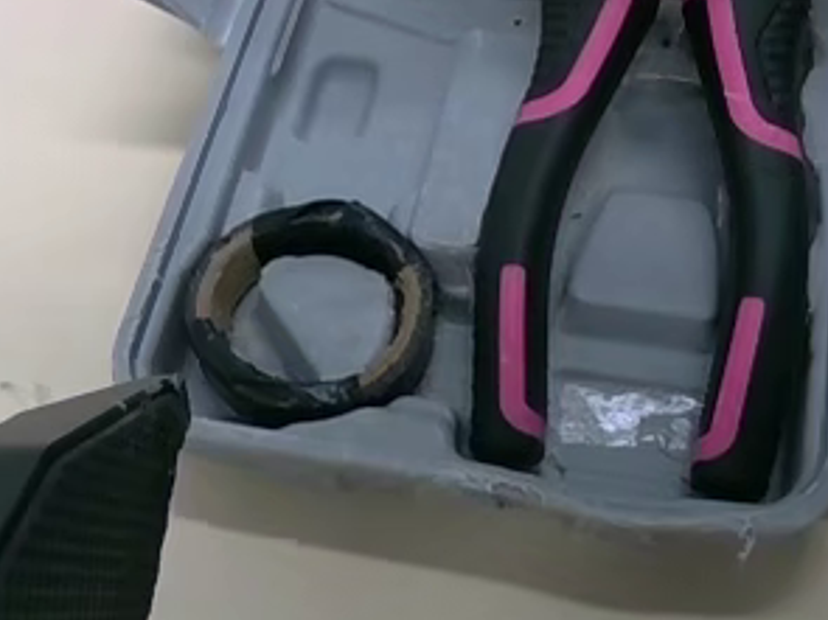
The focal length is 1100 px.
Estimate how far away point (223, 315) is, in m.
0.20
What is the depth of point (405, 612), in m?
0.18
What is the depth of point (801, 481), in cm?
17.1
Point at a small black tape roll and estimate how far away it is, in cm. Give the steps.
Pixel: (349, 231)
Opposite edges: (188, 340), (434, 281)
Apparent size = sqrt((434 - 188)^2 + (340 - 281)^2) = 253 px
True size ≈ 4.4 cm
Distance = focal length * true size / apparent size = 1100 * 4.4 / 253 = 19.1 cm
